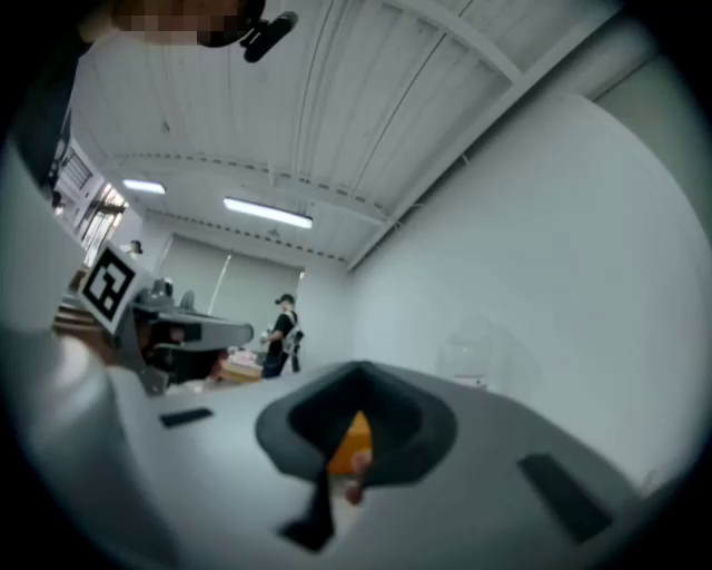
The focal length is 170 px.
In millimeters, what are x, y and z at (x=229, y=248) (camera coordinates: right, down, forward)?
(-2938, -719, 3230)

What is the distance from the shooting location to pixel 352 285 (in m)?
3.782

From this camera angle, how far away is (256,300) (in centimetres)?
326.3

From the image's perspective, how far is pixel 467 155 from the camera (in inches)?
43.59

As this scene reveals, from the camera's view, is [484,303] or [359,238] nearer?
[484,303]

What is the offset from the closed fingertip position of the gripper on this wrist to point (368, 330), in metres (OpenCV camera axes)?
(0.139, 0.635, 2.167)

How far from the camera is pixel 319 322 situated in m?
3.309

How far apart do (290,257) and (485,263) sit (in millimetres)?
3523

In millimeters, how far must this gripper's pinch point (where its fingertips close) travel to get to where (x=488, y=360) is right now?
823

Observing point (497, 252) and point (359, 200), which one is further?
point (359, 200)

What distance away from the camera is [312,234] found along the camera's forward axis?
297.0 cm

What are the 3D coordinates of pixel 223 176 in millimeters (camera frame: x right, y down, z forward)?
(-1623, -1240, 1484)

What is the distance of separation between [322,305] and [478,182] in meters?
3.223

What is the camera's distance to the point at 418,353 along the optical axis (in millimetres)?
1222

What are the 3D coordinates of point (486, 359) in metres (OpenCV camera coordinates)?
(0.561, 0.346, 0.597)

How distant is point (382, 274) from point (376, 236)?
1.828 feet

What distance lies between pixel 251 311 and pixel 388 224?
10.400 feet

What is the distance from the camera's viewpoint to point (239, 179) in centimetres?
155.8

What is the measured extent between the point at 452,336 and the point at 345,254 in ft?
10.035

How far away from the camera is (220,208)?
2.421 m

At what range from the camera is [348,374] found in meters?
0.095

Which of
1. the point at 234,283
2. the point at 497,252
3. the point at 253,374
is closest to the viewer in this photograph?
the point at 497,252

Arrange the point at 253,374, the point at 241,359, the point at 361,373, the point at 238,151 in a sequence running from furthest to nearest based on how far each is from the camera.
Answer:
the point at 241,359
the point at 253,374
the point at 238,151
the point at 361,373

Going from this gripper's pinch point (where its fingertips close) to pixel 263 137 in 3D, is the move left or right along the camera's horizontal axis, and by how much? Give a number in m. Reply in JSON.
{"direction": "left", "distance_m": 0.968}

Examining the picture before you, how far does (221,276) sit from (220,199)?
1.759 metres

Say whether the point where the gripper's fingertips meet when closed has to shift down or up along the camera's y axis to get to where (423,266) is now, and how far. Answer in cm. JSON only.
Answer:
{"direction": "up", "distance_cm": 18.0}

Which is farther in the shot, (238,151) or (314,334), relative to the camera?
(314,334)
